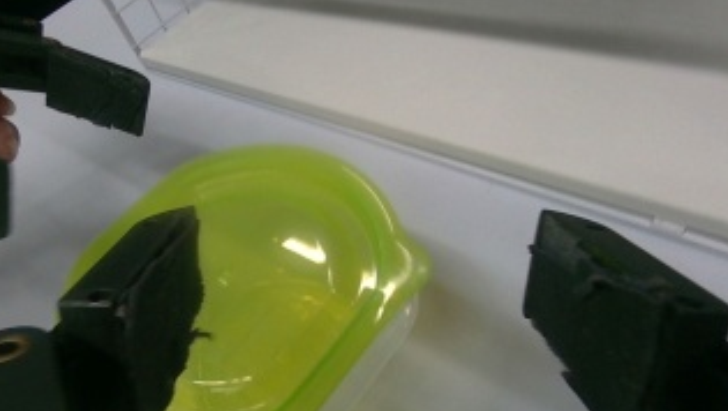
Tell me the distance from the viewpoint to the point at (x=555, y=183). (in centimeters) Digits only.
20.9
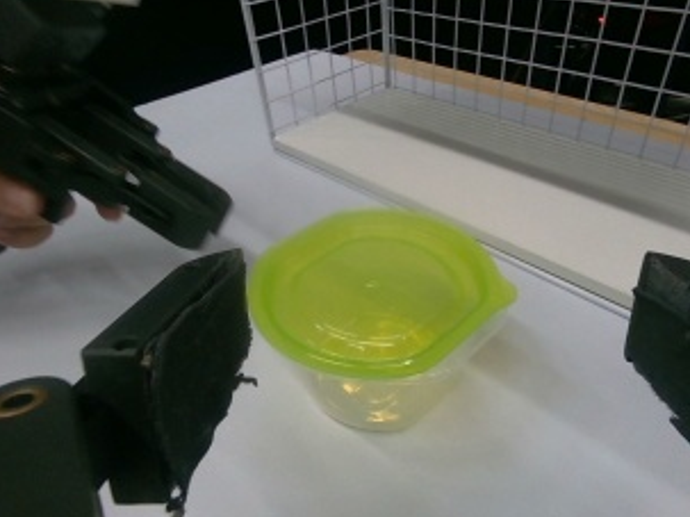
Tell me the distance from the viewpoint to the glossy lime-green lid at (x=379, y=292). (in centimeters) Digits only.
21.4
